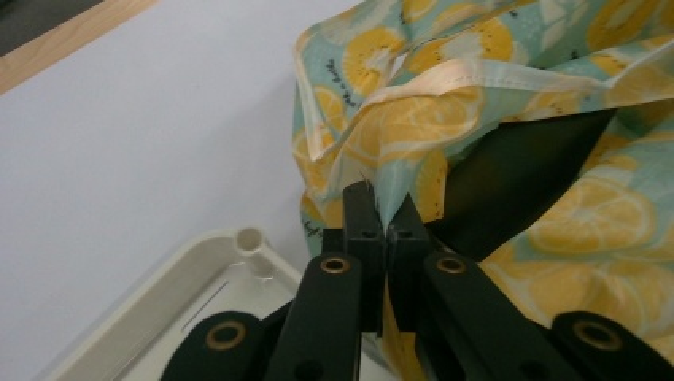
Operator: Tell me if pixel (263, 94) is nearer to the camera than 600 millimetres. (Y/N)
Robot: Y
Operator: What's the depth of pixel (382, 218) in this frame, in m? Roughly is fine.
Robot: Approximately 0.09 metres
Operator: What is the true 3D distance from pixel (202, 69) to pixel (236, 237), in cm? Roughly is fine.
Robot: Approximately 18 centimetres
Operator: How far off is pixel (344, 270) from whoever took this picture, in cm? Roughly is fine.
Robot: Approximately 7 centimetres
